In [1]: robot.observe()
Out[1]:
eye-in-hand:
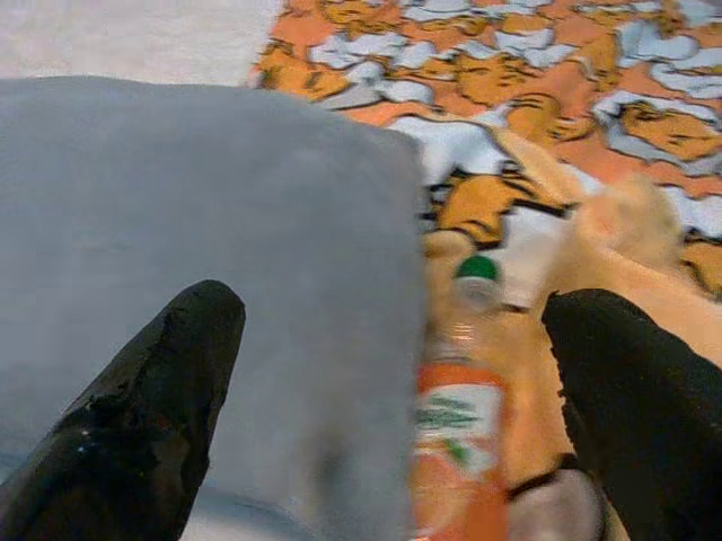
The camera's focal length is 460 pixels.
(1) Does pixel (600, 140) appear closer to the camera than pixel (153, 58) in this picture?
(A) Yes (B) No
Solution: A
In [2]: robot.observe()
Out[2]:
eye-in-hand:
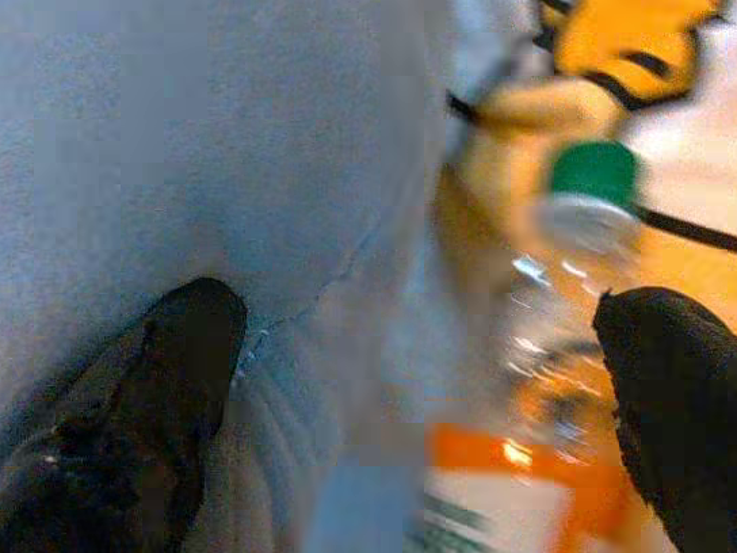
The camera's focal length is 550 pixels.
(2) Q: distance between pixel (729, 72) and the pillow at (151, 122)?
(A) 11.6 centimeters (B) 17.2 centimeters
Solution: B
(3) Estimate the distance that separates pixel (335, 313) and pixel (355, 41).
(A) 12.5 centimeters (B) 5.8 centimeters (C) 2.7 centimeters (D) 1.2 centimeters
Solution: B
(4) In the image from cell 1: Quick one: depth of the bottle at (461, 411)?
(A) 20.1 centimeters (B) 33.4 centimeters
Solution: A
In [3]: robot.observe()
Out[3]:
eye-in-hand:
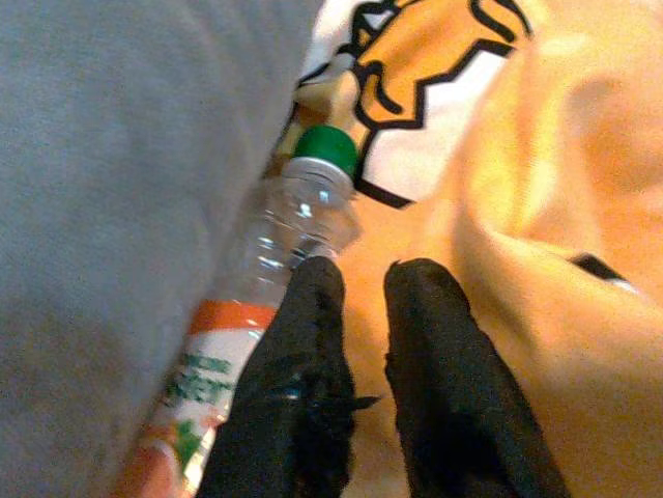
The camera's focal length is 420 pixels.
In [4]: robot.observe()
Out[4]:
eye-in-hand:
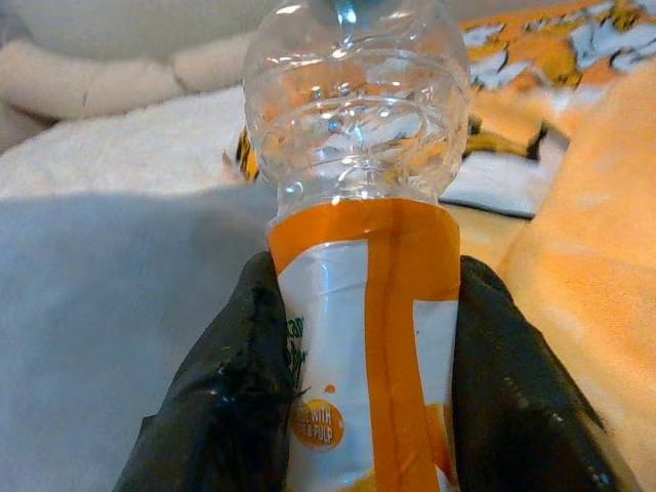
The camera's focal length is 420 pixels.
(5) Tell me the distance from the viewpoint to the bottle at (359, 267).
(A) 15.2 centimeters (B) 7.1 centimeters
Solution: B
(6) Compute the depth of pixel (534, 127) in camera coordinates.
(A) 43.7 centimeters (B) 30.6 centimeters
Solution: A
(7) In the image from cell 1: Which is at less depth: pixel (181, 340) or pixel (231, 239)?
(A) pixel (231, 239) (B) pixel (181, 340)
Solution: B
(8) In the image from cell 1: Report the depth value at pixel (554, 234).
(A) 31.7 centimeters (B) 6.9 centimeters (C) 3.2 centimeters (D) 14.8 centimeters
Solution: A
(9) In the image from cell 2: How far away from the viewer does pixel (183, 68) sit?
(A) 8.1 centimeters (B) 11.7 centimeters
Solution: A
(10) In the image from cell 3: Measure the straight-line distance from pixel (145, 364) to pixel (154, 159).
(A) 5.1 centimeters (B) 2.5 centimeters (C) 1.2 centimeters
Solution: A
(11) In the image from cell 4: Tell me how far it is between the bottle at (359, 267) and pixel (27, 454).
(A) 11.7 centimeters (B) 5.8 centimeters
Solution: A
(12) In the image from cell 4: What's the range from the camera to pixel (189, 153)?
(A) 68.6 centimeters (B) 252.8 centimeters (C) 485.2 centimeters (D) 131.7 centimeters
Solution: A
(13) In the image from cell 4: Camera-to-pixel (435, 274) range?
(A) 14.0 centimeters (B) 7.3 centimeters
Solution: B
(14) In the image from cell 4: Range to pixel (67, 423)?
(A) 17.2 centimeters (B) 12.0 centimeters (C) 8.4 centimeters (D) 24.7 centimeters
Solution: B
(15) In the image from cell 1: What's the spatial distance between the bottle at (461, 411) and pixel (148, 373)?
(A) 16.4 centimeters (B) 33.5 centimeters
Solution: A
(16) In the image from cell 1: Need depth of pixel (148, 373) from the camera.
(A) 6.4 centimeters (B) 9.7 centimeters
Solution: A
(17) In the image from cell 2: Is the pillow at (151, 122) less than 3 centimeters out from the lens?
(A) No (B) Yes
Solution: A
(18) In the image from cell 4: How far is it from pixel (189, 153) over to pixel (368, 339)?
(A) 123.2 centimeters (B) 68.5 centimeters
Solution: B
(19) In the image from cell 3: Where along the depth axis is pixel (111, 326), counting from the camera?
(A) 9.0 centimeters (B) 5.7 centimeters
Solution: A
